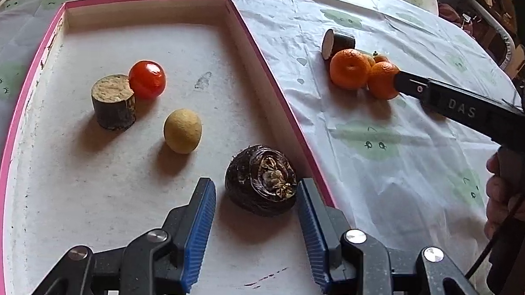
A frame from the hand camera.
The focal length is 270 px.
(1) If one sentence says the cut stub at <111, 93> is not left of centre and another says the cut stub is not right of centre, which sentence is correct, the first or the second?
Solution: the second
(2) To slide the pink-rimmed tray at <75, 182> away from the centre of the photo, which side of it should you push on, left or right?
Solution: right
